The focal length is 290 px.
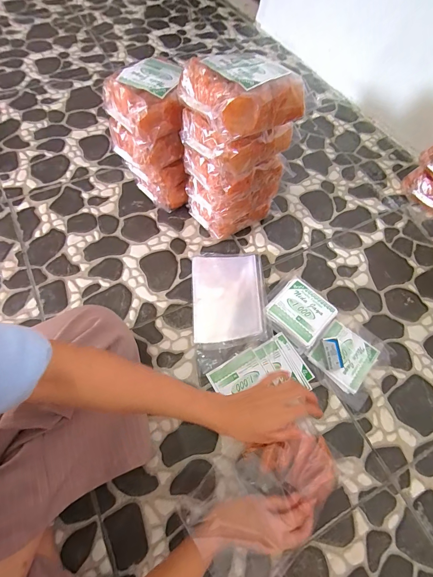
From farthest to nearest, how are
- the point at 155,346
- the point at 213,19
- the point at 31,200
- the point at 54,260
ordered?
the point at 213,19 > the point at 31,200 > the point at 54,260 > the point at 155,346

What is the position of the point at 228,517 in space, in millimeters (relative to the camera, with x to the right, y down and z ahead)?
(14, 282, 363)

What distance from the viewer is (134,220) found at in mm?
643

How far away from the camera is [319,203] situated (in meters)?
0.680

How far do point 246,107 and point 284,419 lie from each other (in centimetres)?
40.6

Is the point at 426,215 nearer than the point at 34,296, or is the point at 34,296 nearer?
the point at 34,296

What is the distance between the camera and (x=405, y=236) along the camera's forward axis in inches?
25.13

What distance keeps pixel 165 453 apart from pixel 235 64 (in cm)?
56.0

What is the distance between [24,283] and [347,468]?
63.4 cm

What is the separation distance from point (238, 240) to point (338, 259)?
0.698 feet

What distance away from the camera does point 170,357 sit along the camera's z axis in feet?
1.690

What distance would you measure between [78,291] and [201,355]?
26.4 centimetres

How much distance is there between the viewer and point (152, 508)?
0.418m

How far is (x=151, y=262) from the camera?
59.2 cm

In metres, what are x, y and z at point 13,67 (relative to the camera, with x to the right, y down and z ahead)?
(-0.545, -0.592, 0.791)

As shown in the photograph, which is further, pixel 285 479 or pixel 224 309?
pixel 224 309

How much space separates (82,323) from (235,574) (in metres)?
0.389

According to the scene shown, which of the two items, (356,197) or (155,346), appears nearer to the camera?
(155,346)

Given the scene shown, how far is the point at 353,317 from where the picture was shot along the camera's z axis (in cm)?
55.6

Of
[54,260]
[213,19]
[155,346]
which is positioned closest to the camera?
[155,346]

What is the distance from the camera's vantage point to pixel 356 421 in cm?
47.8

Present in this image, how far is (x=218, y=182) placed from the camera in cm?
48.0

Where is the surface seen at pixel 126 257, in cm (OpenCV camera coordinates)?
(-18.3, -6.2, 59.6)
